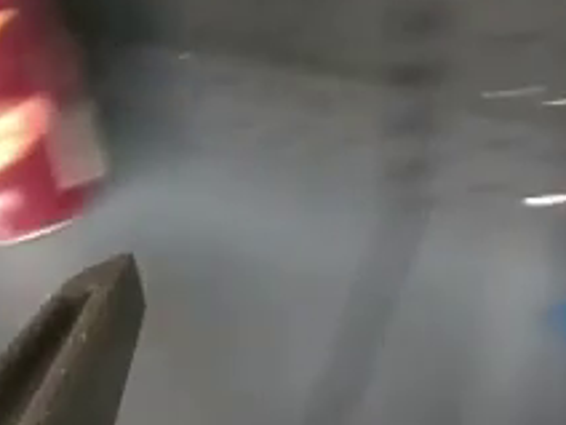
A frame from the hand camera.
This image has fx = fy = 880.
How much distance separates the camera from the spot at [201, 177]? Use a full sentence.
Along the camera's viewing axis, the spot at [201, 177] is 42.4 cm out.
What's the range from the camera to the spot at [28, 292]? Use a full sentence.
Measured from the camera, the spot at [28, 292] is 38.9 cm away.
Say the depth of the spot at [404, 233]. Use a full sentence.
The z-distance from the camera to the spot at [404, 233] is 39.9 cm.
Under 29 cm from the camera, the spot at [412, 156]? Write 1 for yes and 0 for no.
0
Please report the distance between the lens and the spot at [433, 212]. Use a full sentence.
From where the picture was taken, the spot at [433, 212] is about 40.1 cm away.
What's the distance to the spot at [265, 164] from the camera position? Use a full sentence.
The scene depth at the spot at [265, 164] is 41.7 cm.
